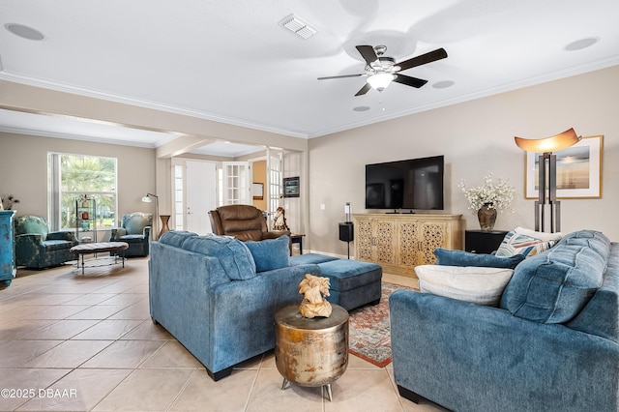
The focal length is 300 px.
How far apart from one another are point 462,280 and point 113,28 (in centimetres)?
326

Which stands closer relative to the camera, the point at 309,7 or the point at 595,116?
the point at 309,7

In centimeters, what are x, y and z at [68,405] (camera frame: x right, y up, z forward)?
(-137, -113, 173)

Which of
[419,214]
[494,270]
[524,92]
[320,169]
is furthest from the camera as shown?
[320,169]

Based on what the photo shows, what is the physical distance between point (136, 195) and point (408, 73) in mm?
6568

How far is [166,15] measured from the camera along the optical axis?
7.97 ft

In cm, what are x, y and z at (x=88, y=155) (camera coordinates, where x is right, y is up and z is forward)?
(-480, 110, 661)

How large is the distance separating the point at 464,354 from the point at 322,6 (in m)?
2.49

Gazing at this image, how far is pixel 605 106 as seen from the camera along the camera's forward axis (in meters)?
3.32

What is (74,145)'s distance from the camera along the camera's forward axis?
6.47 m

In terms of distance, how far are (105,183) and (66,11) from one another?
213 inches

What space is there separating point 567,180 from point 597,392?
3.29m

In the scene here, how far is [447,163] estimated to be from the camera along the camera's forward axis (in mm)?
4539

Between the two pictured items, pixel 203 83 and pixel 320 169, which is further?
pixel 320 169

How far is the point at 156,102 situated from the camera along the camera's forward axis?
14.4 ft

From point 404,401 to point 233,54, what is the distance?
3.25 metres

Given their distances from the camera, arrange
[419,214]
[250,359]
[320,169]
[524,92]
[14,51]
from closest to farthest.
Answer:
[250,359]
[14,51]
[524,92]
[419,214]
[320,169]

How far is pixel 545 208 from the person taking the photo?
3676mm

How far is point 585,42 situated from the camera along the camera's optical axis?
9.50 ft

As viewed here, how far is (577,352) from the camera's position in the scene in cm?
112

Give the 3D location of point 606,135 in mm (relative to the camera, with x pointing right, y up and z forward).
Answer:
(3236, 763, 3309)

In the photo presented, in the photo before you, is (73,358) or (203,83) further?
(203,83)

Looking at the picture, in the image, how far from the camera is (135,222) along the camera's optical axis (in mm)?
6656
